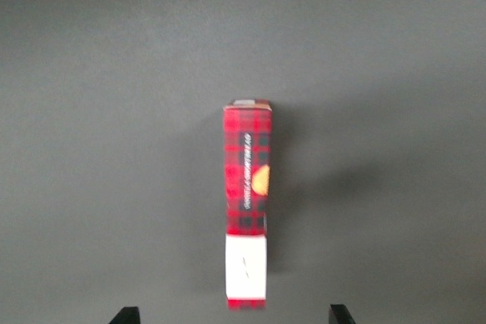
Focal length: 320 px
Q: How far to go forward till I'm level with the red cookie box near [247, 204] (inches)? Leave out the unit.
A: 5.7
